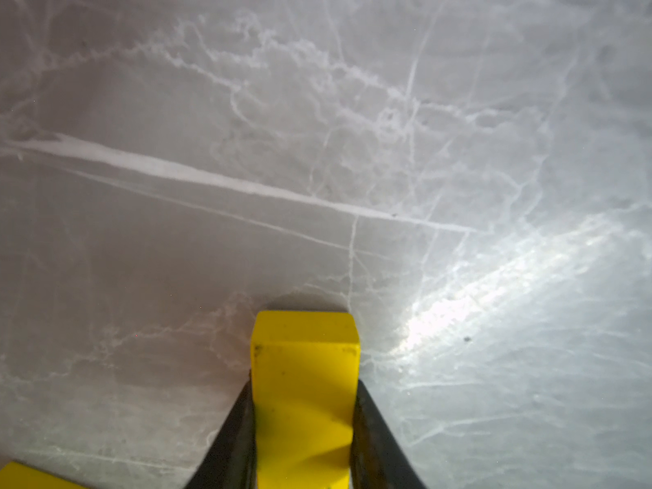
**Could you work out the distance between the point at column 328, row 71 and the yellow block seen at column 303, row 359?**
Roughly 2.9 inches

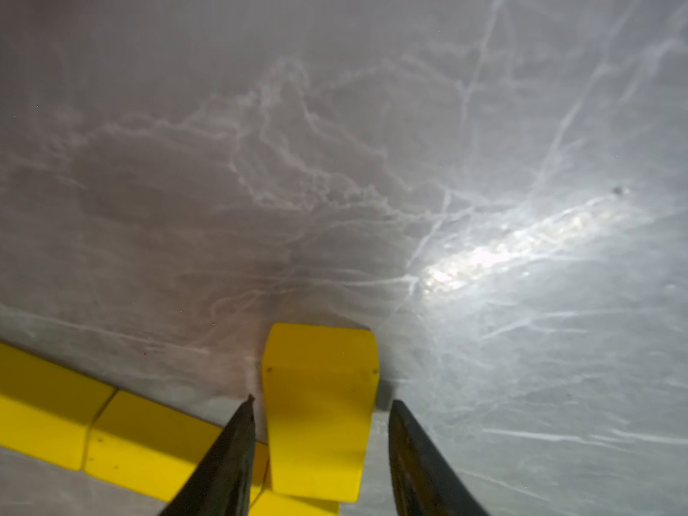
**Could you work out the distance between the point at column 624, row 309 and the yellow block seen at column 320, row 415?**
Roughly 3.4 inches

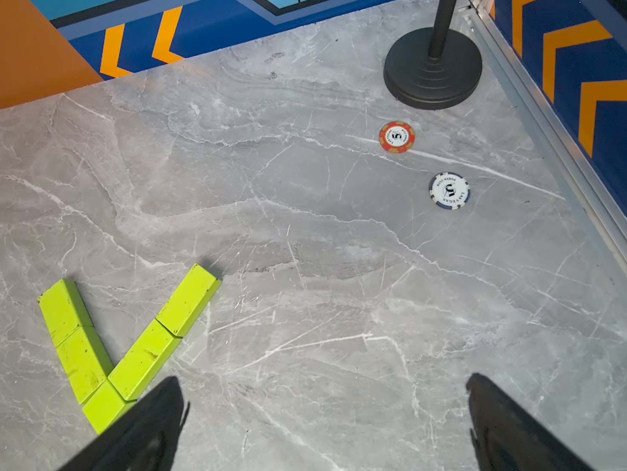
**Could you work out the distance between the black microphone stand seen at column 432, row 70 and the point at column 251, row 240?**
Roughly 11.1 inches

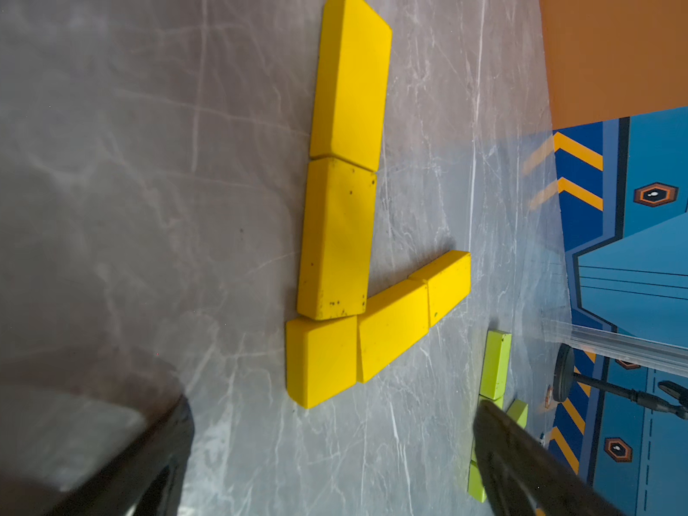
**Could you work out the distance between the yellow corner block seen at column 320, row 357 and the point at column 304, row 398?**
Roughly 0.6 inches

